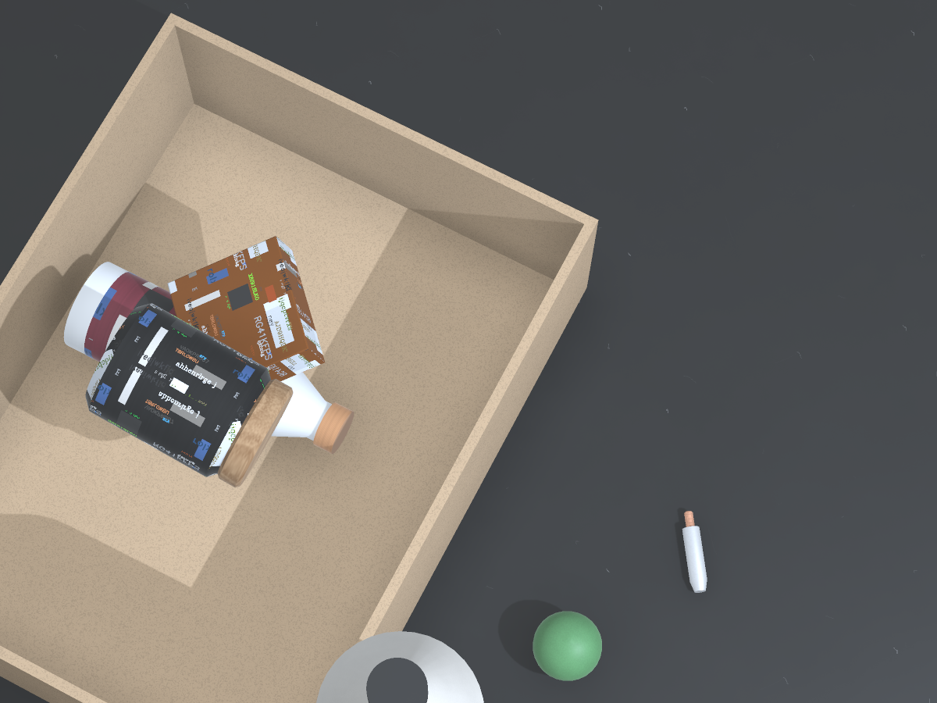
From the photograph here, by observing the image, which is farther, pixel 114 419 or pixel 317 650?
pixel 317 650

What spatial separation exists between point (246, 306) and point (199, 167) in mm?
166

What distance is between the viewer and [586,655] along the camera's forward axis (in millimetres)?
1396

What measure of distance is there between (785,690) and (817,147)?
1.214 ft

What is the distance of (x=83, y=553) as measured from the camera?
144.8 cm

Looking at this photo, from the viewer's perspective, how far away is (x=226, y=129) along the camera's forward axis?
5.058 feet

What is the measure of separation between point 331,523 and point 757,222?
34.8cm

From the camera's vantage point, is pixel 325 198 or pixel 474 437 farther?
pixel 325 198

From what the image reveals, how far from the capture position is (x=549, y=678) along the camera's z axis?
4.689 feet

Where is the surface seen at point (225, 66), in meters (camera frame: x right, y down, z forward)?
(-0.155, -0.181, 1.458)

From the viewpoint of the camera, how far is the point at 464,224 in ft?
4.921

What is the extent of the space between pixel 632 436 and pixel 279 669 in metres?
0.270

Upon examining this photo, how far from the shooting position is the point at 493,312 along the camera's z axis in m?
1.502

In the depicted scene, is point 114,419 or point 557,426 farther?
point 557,426

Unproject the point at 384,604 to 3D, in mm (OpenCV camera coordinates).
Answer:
(-48, 146, 1321)

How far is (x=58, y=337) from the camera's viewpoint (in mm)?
1494

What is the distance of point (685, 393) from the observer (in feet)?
4.886
